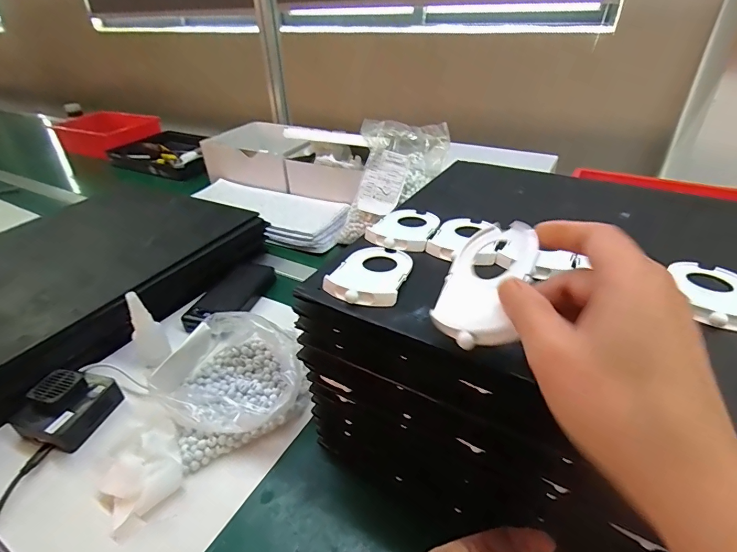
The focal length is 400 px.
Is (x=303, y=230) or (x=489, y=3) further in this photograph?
(x=489, y=3)

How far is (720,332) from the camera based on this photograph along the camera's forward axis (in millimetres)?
267

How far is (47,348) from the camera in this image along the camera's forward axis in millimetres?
466

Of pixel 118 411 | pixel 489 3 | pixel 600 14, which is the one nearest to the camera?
pixel 118 411

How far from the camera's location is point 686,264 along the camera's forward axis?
1.057 ft

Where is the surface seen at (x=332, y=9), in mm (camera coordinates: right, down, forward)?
(-153, -1141, 1718)

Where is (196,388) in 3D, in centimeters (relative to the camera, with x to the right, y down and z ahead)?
(-19.8, 13.0, 46.3)

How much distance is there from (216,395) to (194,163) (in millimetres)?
795

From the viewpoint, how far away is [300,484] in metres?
0.389

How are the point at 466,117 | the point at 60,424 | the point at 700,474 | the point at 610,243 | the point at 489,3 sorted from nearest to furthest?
the point at 700,474, the point at 610,243, the point at 60,424, the point at 489,3, the point at 466,117

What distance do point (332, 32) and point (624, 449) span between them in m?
1.916

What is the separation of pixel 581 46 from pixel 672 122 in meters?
0.404

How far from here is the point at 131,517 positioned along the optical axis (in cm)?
36.0

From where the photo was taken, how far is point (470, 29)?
1.557 m

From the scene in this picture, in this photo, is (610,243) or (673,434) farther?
(610,243)

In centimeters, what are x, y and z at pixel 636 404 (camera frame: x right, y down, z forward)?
(9.5, 4.6, 14.3)

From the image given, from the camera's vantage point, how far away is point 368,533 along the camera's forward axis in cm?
35.5

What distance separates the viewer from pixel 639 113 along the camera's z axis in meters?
1.434

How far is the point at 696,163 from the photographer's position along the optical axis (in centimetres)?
91.8

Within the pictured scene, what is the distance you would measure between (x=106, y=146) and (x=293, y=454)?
45.21 inches

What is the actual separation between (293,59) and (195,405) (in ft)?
5.839

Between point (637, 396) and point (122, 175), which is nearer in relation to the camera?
point (637, 396)

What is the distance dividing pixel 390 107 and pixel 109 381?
1.929 metres
